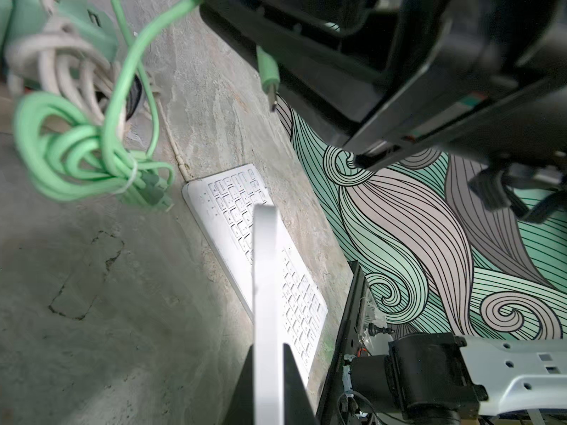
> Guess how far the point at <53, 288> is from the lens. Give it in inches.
4.9 inches
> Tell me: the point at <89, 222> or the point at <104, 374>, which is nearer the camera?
The point at <104, 374>
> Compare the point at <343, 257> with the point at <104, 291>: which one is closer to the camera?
The point at <104, 291>
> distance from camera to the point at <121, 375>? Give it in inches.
5.4 inches
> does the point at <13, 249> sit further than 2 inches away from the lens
Yes
